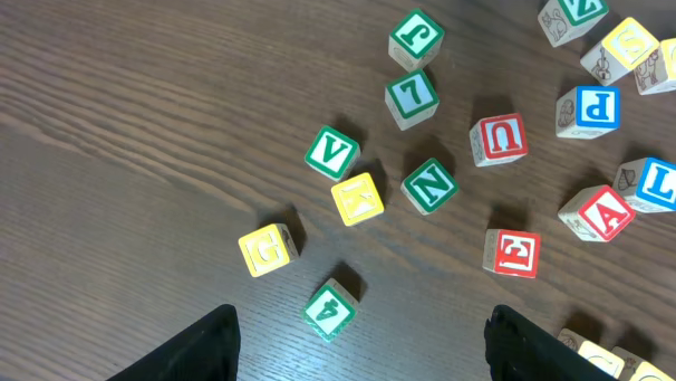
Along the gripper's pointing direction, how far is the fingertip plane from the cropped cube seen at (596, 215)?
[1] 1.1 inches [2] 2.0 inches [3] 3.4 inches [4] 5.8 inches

4

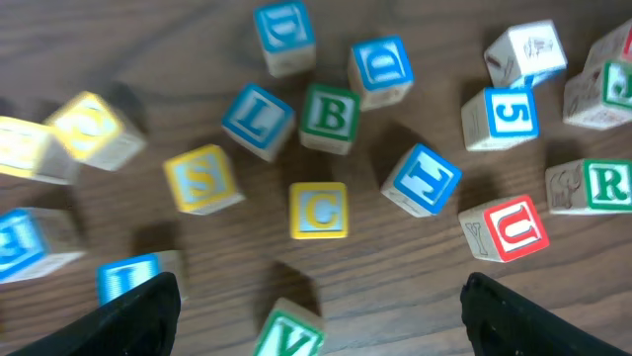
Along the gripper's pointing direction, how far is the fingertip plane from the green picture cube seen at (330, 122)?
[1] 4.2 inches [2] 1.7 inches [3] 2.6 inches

1

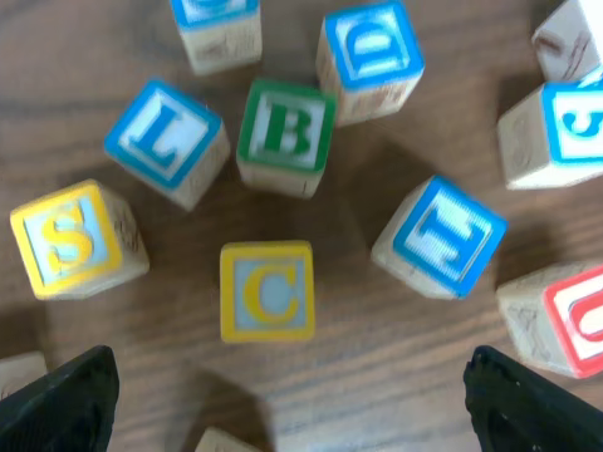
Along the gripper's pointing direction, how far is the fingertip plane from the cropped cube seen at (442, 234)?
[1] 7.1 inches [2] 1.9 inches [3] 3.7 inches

2

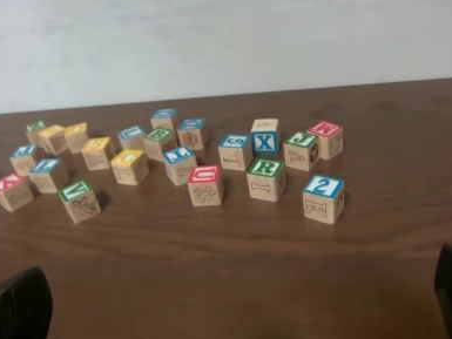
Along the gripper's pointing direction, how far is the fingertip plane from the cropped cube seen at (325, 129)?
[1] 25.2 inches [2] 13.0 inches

2

